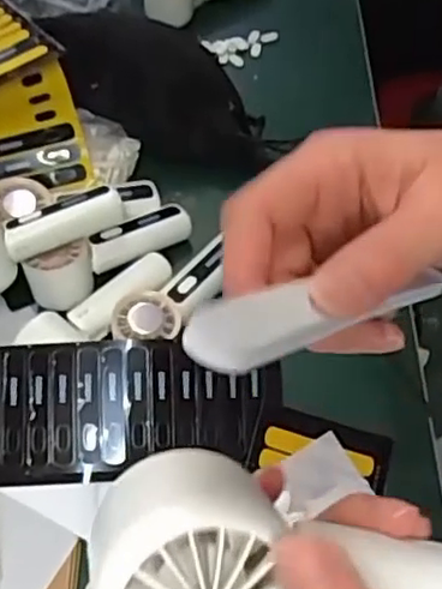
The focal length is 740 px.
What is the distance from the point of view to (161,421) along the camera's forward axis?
1.930 ft

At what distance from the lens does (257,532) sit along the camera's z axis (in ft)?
0.586

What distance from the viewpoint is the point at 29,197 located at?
671mm

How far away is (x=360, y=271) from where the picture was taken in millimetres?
213

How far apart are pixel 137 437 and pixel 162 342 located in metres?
0.079

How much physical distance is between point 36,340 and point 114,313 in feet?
0.218

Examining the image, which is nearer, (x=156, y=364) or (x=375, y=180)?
(x=375, y=180)

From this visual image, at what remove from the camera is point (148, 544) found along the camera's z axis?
175mm

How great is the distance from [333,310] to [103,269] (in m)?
0.484

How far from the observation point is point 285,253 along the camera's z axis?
0.789 feet

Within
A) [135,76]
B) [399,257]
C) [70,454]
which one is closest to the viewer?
[399,257]

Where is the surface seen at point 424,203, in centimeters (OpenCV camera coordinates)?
(6.0, -2.7, 22.1)

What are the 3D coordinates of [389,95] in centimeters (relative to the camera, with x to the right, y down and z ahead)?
(29.3, -34.4, 130.7)

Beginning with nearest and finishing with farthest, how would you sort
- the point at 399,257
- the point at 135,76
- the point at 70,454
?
the point at 399,257 → the point at 70,454 → the point at 135,76

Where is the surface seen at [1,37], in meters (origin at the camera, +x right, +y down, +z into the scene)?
(-0.200, -0.233, 0.692)

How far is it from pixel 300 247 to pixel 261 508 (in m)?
0.092

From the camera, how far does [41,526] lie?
21.83 inches

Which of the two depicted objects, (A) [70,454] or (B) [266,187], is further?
(A) [70,454]

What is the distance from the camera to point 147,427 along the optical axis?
23.01 inches

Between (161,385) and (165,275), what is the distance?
0.374 ft

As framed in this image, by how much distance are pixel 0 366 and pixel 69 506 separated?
124 mm

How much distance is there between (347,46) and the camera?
2.859ft

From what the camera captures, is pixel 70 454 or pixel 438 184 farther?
pixel 70 454
